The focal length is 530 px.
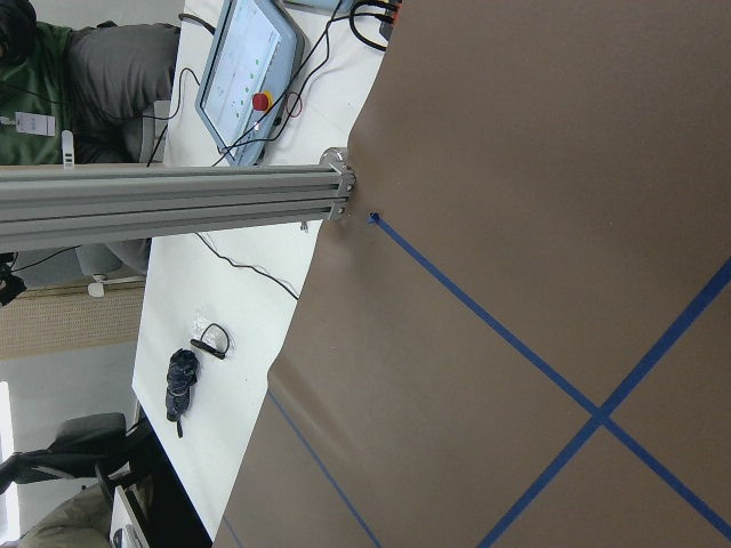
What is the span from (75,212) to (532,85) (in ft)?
1.349

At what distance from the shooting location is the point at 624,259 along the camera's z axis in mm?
436

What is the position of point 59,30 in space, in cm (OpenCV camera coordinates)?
(-79.8, -63.0, 136.7)

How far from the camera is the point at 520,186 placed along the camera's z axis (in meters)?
0.493

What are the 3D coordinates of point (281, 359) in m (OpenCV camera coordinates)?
(-0.135, 0.138, 0.837)

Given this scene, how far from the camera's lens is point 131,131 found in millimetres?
1438

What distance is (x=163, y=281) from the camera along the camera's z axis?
1.391m

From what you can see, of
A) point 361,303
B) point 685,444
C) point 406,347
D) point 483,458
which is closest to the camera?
point 685,444

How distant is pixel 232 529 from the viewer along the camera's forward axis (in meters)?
1.078

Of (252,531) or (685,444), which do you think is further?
(252,531)

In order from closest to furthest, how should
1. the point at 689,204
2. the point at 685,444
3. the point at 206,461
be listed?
the point at 689,204
the point at 685,444
the point at 206,461

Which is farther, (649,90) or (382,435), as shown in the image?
(382,435)

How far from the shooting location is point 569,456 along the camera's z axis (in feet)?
1.639

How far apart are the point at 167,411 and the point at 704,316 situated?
1330 mm

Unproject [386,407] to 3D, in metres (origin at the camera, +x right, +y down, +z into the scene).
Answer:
(0.025, 0.173, 0.676)

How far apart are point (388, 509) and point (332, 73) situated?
24.86 inches

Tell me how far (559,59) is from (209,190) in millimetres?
340

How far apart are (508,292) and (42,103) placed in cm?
131.5

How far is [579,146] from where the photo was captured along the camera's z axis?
0.447m

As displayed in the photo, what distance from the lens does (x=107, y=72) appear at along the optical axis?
49.77 inches

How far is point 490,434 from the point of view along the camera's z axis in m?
0.563

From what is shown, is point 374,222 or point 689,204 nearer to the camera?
point 689,204

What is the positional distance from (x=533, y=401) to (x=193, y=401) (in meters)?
1.070
